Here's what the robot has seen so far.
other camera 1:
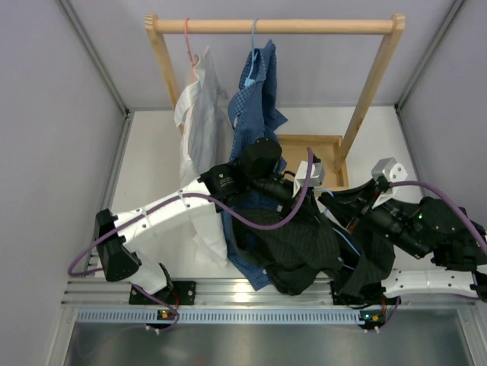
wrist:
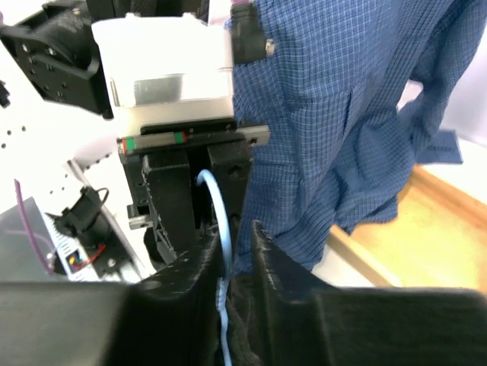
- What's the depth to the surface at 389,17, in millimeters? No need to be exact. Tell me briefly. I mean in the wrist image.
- About 351mm.
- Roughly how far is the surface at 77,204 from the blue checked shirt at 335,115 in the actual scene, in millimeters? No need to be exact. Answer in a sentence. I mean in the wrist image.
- It's about 453mm.
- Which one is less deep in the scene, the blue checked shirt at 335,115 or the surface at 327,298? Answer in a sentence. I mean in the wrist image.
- The surface at 327,298 is the nearer one.
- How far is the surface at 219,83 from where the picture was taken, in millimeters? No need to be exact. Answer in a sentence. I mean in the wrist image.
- I'd say 116mm.
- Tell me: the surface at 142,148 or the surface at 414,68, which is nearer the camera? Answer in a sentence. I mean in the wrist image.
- The surface at 142,148 is closer.
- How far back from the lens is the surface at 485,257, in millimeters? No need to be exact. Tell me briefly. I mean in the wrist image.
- Around 500mm.
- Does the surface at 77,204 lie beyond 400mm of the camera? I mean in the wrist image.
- yes
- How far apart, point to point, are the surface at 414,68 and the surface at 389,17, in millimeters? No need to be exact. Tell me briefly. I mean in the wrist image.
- Somewhere around 228mm.
